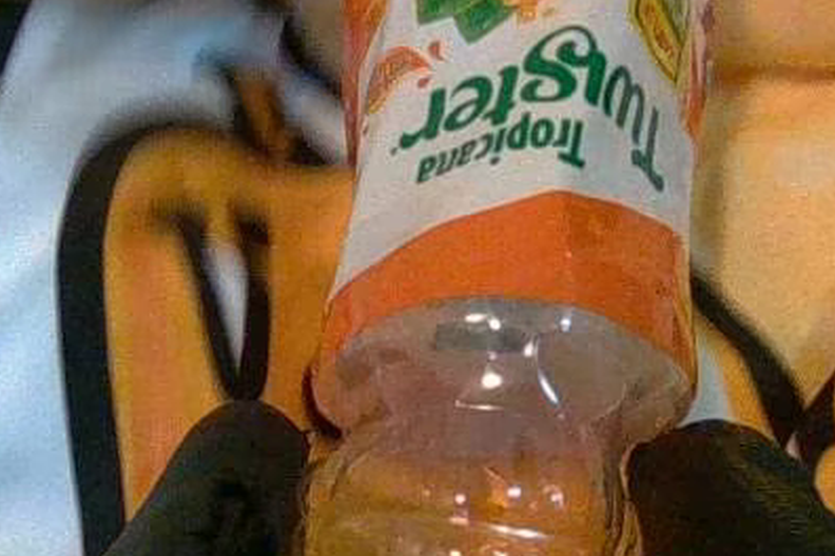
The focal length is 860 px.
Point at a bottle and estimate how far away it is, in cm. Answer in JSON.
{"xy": [509, 342], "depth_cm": 9.4}
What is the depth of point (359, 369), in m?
0.101
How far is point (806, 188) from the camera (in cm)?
14.3
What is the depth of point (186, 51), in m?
0.143
